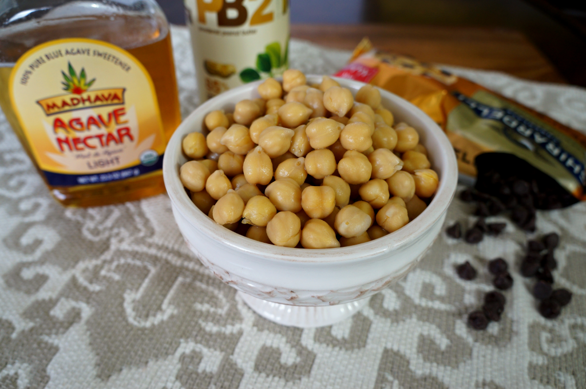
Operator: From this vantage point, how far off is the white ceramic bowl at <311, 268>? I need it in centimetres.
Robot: 18.9 centimetres, roughly.
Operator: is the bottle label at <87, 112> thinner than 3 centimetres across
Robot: Nope
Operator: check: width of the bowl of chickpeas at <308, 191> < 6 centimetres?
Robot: Nope
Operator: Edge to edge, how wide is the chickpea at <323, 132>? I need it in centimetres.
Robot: 1.2 centimetres, roughly.
